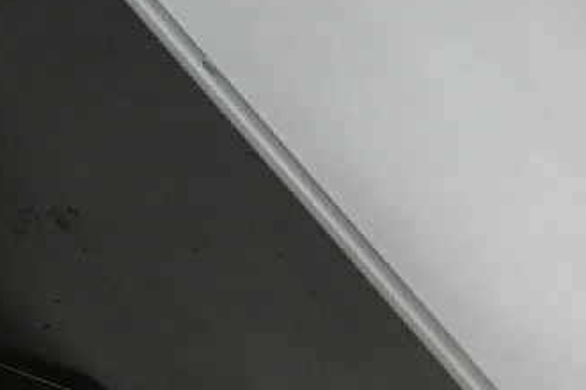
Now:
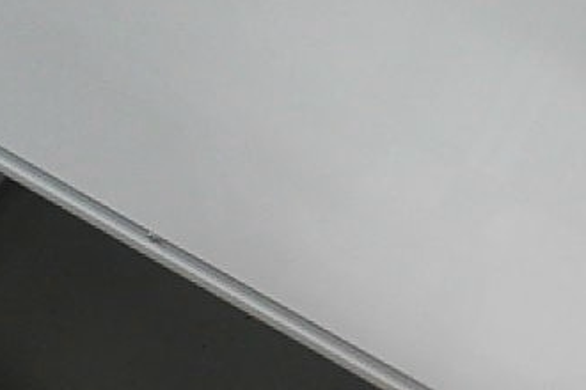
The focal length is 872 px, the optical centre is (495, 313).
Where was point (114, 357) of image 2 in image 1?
[103, 144]
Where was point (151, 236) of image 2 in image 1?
[206, 62]
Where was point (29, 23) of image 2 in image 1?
out of view
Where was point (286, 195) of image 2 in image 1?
[365, 77]
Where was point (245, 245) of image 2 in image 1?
[303, 110]
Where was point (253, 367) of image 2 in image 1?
[238, 205]
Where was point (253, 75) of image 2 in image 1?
out of view
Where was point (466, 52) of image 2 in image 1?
out of view
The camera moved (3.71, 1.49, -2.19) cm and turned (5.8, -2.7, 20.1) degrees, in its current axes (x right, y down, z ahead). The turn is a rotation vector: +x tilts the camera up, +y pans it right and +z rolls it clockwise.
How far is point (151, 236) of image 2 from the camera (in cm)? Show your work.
Same point in image 1: (206, 62)
Lens distortion: small
Corrected for the turn = (206, 62) rotated by (-5.8, 2.7, -20.1) degrees = (204, 259)
Disparity in x = 204 - 151 = 53 px
Pixels from centre = 204 - 495 = -291 px
Depth = (focal length × move right - pixels from centre × move ahead) / disparity = (872 × 3.71 - (-291) × (-2.19)) / 53 = (3235.12 - 637.29) / 53 = 2597.83 / 53 = 49.0 cm
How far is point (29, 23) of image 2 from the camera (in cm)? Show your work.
Same point in image 1: out of view, so can't triangulate
Depth by eye ≈ 46.1 cm
